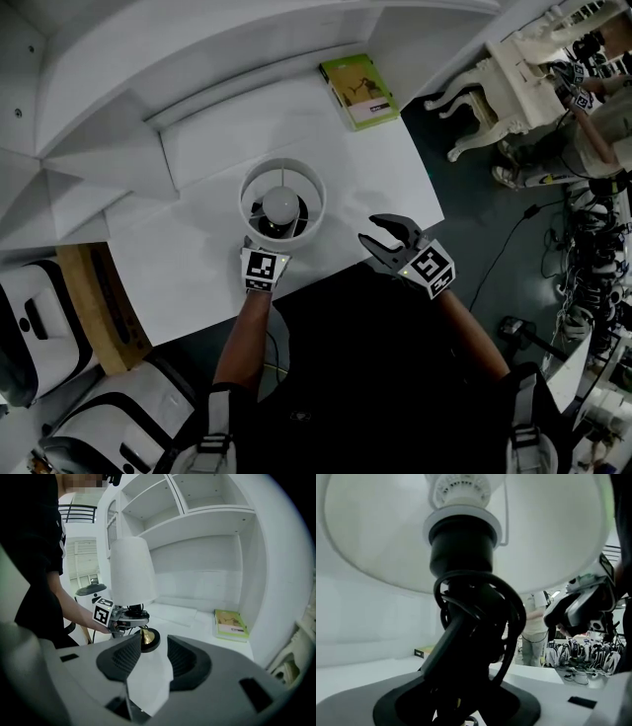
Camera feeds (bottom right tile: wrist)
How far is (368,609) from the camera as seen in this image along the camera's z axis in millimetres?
299

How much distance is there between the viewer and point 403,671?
25.8 centimetres

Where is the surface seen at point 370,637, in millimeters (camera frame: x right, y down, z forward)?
(-356, 119, 285)

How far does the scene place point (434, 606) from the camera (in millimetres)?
632

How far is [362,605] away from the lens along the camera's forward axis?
280mm

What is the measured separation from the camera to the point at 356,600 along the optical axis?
26.2 centimetres

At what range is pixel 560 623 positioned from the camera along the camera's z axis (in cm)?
19.9

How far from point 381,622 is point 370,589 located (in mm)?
131

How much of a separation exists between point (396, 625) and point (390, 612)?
0.058 m

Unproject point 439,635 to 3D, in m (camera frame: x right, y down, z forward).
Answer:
(-0.200, 0.205, 0.631)

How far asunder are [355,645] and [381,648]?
0.312 ft

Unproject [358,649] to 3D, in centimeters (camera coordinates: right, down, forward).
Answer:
(-35.6, 14.4, 22.4)

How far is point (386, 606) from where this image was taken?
0.367 meters

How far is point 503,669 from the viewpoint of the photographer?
7.4 cm

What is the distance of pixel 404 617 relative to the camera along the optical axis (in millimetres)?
442
